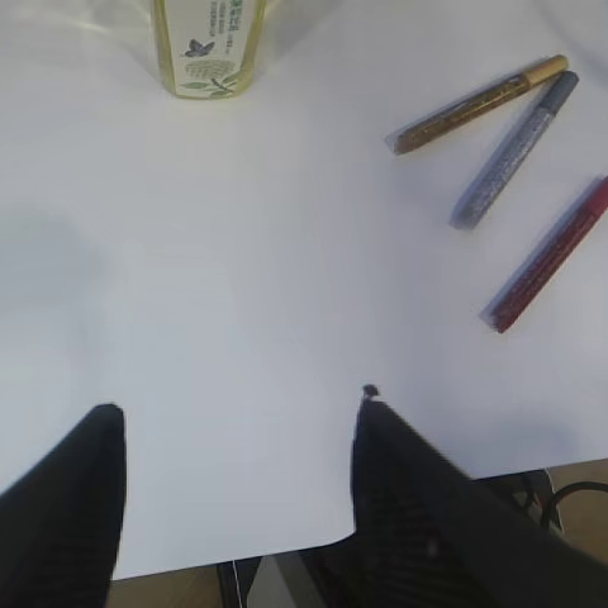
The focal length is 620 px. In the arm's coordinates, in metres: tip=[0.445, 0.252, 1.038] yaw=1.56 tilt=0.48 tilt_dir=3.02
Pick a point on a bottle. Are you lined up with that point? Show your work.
Bottle: pixel (205, 37)
Where the gripper would land: (206, 379)
Offset right in the image: about -0.005 m
Offset up in the image: about 0.180 m
Image right, in the arm's axes = (cos(yaw), sin(yaw)) = (cos(1.56), sin(1.56)) = (0.011, 1.000)
Image up, in the arm's axes = (-sin(yaw), cos(yaw)) = (-1.000, 0.011)
Move = offset right * image right + offset up * image up = -0.005 * (0.011, 1.000) + 0.180 * (-1.000, 0.011) = (-0.180, -0.003) m
Target = tip + move = (0.445, 0.252) + (-0.180, -0.003) = (0.265, 0.249) m
Length of the move = sqrt((-0.180)^2 + (-0.003)^2) = 0.180 m
Lined up (within 0.02 m)? 0.180 >= 0.02, so no
